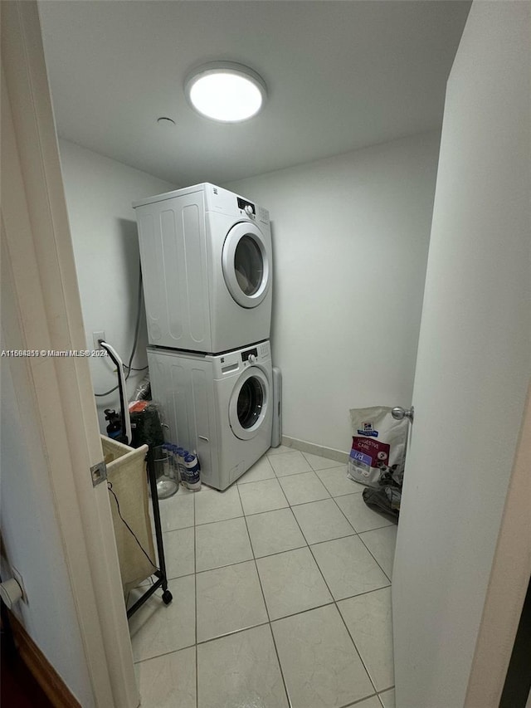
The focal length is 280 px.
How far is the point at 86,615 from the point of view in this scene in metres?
0.67

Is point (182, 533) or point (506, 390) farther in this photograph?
point (182, 533)

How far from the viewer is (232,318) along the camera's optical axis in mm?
1696

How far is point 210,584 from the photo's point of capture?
1228 mm

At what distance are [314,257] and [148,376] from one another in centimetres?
149

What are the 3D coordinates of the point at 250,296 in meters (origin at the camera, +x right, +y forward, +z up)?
(-0.10, 1.80, 0.37)

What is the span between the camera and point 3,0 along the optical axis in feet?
1.46

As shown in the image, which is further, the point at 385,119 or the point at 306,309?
the point at 306,309

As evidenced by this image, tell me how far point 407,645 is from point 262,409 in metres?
1.45

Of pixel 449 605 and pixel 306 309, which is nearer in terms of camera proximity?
pixel 449 605

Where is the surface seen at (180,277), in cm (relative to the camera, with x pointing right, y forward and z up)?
(-50, 164, 45)

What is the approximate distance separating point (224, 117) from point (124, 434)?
1594 mm

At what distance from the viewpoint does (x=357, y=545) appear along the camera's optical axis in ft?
4.67

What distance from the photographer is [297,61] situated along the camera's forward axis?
3.31 ft

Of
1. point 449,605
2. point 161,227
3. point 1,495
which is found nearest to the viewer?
point 449,605

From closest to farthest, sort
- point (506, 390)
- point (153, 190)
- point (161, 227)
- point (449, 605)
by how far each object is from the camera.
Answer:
point (506, 390) → point (449, 605) → point (161, 227) → point (153, 190)

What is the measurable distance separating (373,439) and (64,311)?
1792mm

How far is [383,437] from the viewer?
1788 mm

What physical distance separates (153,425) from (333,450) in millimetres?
1313

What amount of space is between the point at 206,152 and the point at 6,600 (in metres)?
2.15

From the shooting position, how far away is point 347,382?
1988 millimetres

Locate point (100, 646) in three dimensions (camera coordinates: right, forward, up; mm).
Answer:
(-424, 716, -754)

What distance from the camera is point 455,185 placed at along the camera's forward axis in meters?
0.67
